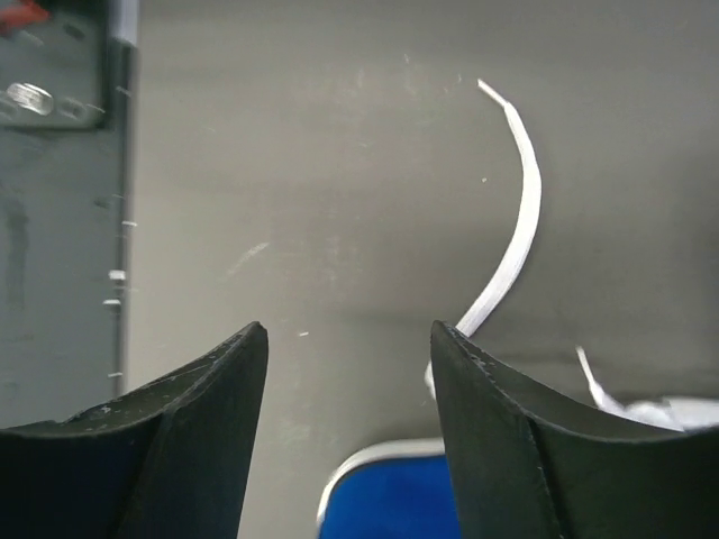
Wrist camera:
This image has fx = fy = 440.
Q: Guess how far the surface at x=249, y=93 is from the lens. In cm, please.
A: Approx. 23.4 centimeters.
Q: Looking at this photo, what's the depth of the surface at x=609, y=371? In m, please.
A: Approx. 0.217 meters.
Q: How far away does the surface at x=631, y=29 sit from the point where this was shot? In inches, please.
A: Approx. 8.4 inches.
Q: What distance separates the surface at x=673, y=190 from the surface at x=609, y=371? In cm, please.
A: Approx. 9.4 centimeters.
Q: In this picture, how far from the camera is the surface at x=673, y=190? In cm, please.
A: Approx. 21.2 centimeters.
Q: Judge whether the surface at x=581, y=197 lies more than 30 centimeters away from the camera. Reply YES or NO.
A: NO.
